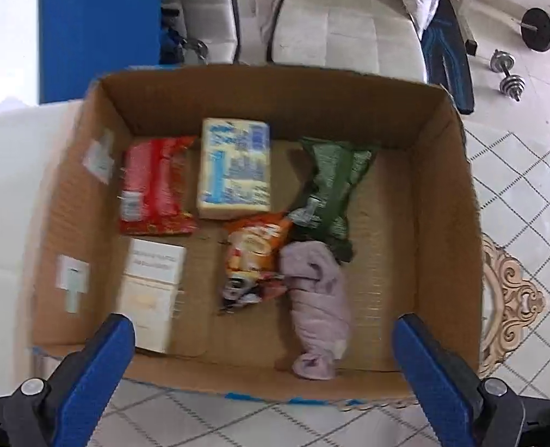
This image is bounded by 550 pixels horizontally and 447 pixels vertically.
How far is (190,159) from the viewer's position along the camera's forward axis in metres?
0.347

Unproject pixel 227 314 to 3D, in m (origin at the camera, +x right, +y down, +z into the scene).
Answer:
(-0.045, 0.086, 0.302)

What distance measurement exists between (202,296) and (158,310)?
4.5cm

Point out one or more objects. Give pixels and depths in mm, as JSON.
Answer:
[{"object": "white pack", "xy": [153, 292], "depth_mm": 291}, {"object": "blue board", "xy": [99, 25], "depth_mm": 564}, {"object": "lilac rolled cloth", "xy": [322, 314], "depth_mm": 262}, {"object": "open cardboard box", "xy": [439, 199], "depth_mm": 281}, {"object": "red packet", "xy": [153, 188], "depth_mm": 304}, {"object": "yellow-blue tissue pack", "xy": [235, 169], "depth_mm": 296}]

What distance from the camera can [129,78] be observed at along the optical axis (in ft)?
0.874

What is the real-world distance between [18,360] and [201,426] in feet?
0.782

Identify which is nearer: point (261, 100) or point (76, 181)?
point (76, 181)

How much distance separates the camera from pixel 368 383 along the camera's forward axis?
0.752 ft

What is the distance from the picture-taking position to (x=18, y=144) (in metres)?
0.368

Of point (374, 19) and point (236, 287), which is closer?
point (236, 287)

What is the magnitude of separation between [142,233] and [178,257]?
0.162 feet

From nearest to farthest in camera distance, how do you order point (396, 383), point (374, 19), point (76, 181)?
point (396, 383), point (76, 181), point (374, 19)

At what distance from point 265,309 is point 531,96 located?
1.836 meters

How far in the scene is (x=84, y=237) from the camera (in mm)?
274

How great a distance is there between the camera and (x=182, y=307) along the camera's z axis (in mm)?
303

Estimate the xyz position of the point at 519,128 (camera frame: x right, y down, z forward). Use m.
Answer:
(1.154, -0.442, 1.205)

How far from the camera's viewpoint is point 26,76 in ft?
1.764

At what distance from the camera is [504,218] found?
1.114 ft
